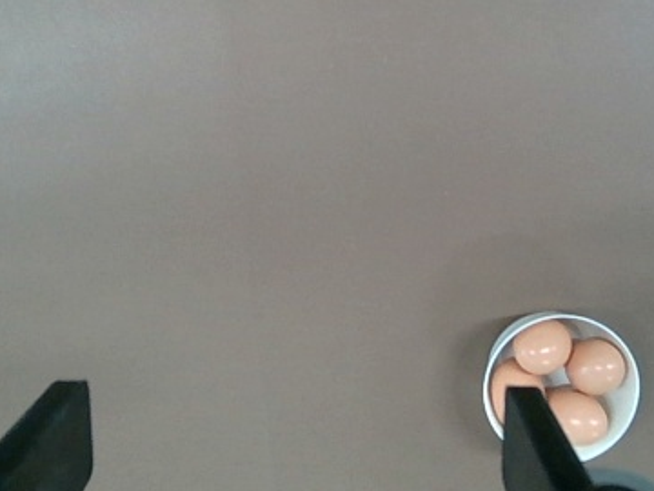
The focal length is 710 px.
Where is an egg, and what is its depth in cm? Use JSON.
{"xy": [540, 350], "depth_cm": 51.7}
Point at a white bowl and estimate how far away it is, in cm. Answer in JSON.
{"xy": [622, 404], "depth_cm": 52.5}
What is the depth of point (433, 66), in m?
0.555
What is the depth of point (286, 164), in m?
0.564
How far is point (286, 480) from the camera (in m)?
0.585
